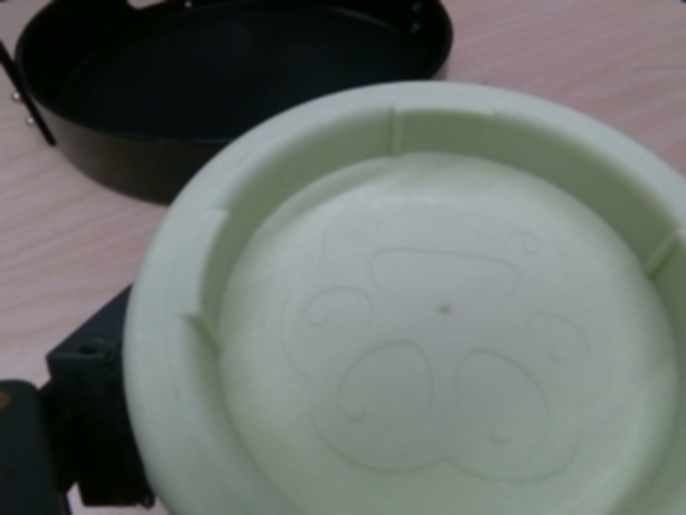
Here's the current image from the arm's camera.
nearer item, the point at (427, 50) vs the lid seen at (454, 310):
the lid seen at (454, 310)
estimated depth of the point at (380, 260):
8 cm
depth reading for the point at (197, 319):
7 cm
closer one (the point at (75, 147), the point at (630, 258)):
the point at (630, 258)
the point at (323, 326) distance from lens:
7 cm
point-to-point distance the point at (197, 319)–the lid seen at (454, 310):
4 cm
